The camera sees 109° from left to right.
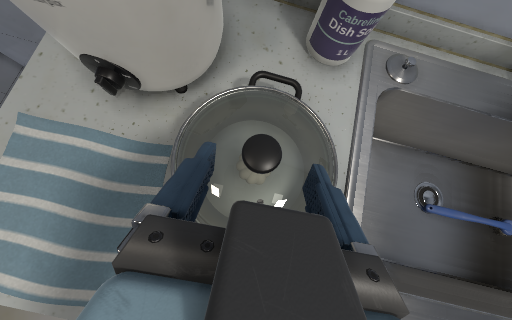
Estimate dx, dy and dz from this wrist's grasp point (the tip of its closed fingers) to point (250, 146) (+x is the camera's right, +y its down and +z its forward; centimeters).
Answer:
(-1.1, -1.9, 2.4)

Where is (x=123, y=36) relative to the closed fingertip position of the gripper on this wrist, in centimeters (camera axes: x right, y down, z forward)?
(-14.6, -13.7, 3.6)

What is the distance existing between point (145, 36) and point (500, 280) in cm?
96.8

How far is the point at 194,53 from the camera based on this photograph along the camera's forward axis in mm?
260

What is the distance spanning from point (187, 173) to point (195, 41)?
0.725 ft

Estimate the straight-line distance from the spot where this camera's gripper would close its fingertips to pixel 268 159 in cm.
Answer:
2.4

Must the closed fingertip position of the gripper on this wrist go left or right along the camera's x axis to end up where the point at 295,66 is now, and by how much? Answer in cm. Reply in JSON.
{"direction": "right", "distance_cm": 7.1}

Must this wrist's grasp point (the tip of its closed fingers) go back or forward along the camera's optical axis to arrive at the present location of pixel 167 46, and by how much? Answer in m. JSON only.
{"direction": "forward", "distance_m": 0.066}

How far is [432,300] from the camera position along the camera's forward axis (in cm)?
29.1

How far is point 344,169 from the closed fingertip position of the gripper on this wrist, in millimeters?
221

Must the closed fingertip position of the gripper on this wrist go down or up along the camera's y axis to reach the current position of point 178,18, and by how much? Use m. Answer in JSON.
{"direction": "up", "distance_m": 0.164}

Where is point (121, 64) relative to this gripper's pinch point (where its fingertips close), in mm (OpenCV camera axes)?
(-177, -128, 75)

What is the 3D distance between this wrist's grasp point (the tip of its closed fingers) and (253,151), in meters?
0.028

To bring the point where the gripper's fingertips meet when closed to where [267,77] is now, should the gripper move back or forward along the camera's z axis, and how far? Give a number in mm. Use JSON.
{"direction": "forward", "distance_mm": 110}

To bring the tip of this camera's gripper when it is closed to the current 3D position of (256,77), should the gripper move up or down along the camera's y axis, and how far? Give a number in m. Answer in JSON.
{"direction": "up", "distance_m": 0.125}

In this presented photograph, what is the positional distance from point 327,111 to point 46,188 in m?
0.467

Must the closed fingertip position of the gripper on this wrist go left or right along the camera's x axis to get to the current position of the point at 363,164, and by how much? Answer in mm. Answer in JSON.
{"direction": "right", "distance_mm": 185}

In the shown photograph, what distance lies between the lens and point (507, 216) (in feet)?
1.774

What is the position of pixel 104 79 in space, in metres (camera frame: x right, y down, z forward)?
(-0.203, -0.108, 0.244)

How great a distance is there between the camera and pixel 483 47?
1.212 feet
